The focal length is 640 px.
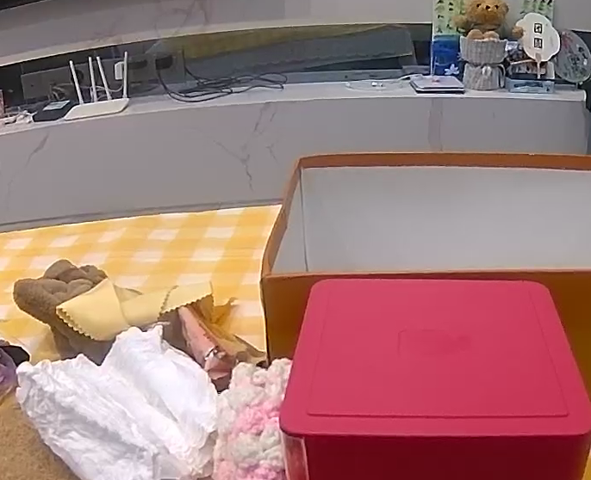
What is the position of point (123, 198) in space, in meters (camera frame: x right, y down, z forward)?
(-0.522, -0.135, 1.914)

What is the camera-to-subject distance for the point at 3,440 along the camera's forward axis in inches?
13.01

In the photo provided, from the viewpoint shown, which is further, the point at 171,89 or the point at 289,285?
the point at 171,89

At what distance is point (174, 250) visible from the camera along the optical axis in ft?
2.10

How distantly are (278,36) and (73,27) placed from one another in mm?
668

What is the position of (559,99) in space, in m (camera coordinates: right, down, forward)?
(0.736, -0.423, 1.715)

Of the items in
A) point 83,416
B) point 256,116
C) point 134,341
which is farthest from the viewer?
point 256,116

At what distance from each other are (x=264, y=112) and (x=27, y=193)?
791 mm

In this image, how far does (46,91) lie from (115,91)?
0.27 m

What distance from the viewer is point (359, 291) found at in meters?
0.30

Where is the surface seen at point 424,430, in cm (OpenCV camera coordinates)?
(4.3, 6.4, 20.9)

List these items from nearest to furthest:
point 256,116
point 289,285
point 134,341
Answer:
1. point 289,285
2. point 134,341
3. point 256,116

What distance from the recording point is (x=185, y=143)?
1837 mm

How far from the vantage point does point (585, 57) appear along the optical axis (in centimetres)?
182.9

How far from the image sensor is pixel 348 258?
53.6 cm

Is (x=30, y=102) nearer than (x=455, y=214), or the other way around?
(x=455, y=214)

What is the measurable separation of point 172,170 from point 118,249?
1.25 meters

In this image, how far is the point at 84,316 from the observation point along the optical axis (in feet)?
1.30

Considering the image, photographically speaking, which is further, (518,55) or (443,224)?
(518,55)

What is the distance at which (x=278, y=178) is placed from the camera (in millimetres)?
1867

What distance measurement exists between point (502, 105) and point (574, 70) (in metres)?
0.32

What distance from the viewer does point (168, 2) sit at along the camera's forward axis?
6.233ft

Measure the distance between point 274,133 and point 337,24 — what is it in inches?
16.60
